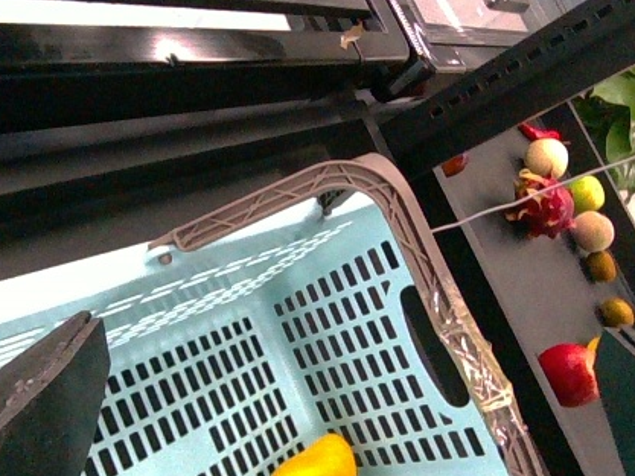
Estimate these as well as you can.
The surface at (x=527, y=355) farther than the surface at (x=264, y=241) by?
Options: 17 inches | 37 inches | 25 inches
17 inches
